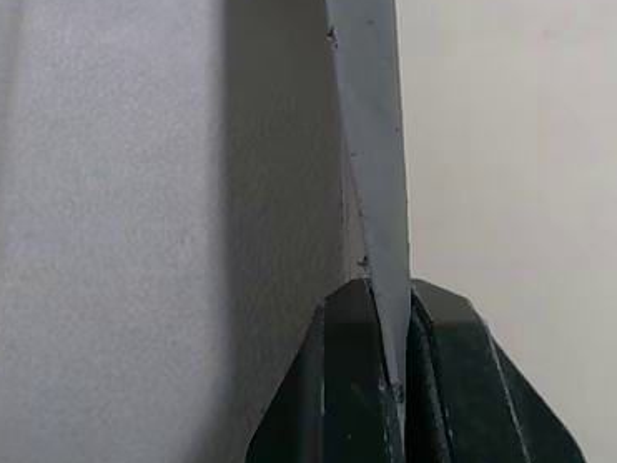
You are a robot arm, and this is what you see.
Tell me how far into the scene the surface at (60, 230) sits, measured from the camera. Around 4.4 inches.
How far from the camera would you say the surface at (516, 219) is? Around 4.5 inches.
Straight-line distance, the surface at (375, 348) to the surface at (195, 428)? Around 1.5 inches.
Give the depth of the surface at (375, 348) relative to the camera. Around 2.8 inches.
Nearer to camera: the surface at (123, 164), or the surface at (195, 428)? The surface at (195, 428).
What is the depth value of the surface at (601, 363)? Around 4.1 inches.
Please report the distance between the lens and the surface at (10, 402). Around 3.9 inches.
